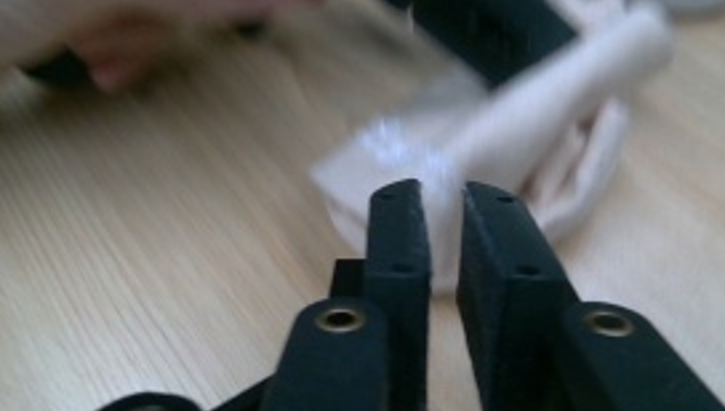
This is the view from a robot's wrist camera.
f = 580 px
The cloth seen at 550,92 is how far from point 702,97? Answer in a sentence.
Between point 702,97 and the cloth seen at 550,92, the distance is 7.6 centimeters.
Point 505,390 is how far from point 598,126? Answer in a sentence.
Between point 598,126 and point 505,390, the distance is 8.6 centimeters.
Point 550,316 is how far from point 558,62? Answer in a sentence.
Between point 558,62 and point 550,316, the distance is 7.6 centimeters.
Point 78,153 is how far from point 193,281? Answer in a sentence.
Between point 193,281 and point 78,153, the distance is 6.4 centimeters.
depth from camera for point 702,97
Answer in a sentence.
In camera coordinates, point 702,97 has a depth of 16.5 centimeters.
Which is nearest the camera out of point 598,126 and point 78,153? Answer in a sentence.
Between point 78,153 and point 598,126, the nearer to the camera turns out to be point 598,126.
